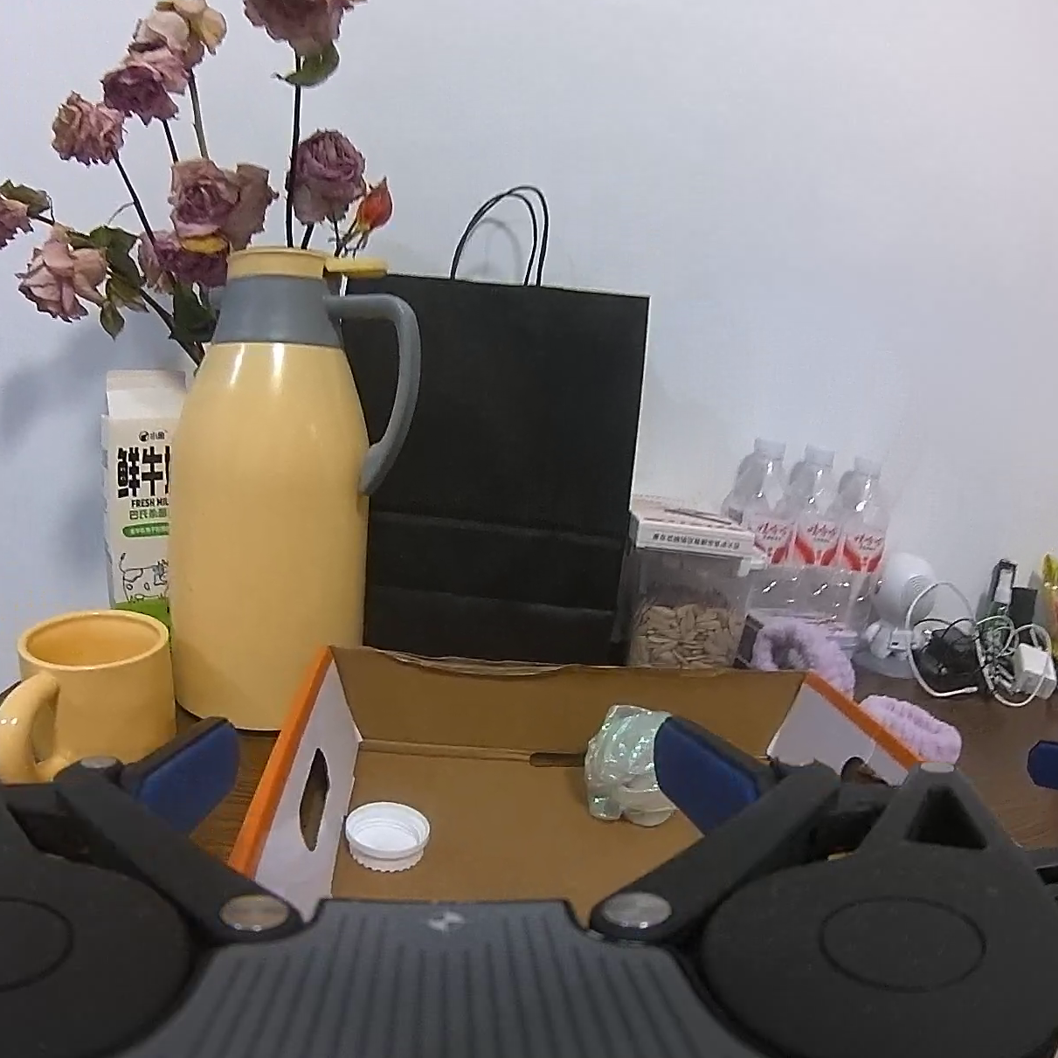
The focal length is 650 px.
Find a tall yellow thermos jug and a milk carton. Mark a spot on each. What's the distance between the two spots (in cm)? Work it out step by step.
Tall yellow thermos jug: at (274, 465), depth ≈ 37.8 cm
Milk carton: at (143, 402), depth ≈ 47.3 cm
Offset across the image ≈ 15.7 cm
Depth offset = 47.3 - 37.8 = 9.5 cm
Straight-line distance = √(offset across the image² + depth offset²) = √(15.7² + 9.5²) = 18.4 cm
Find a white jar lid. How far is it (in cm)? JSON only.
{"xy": [386, 835], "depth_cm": 29.9}
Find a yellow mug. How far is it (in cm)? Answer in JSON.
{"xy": [94, 689], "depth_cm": 30.9}
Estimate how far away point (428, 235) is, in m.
0.580
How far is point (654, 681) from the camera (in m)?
0.395
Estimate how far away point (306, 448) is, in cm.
38.4
